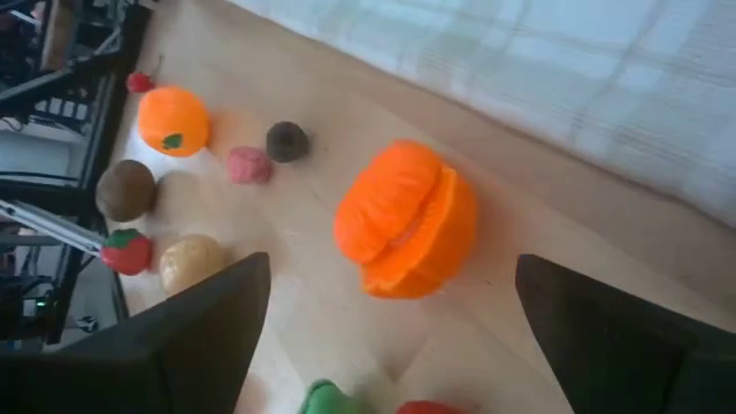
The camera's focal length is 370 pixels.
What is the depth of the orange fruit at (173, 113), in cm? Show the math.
Real size ≈ 5.3 cm
Opposite edges: (173, 86), (173, 155)
Size in pixels = 155 - 86 = 69 px
Distance from the camera = focal length · real size / size in pixels = 370 · 5.3 / 69 = 28.4 cm
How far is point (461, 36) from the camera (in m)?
0.151
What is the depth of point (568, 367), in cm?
8.4
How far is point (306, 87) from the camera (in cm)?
22.7
